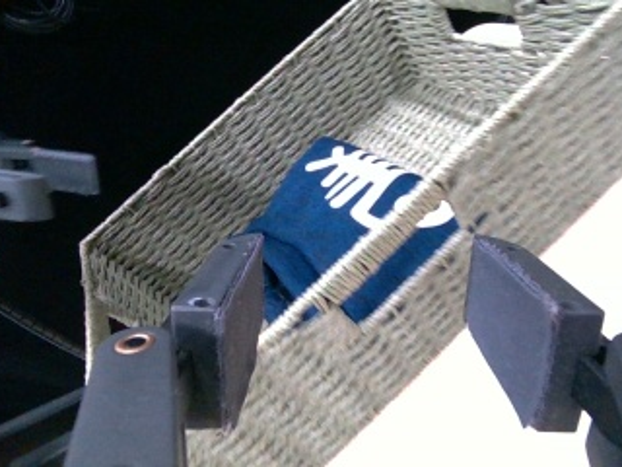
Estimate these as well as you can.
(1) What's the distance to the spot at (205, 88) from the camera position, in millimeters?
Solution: The spot at (205, 88) sits about 923 millimeters away.
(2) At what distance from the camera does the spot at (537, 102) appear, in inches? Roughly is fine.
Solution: Approximately 9 inches.
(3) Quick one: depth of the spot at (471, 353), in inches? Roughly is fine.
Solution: Around 11 inches.
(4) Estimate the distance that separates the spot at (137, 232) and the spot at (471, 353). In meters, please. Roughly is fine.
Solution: The distance is about 0.32 meters.
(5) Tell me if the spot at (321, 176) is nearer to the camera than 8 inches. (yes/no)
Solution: no
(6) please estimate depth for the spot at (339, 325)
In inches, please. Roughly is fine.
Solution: The depth is 9 inches.
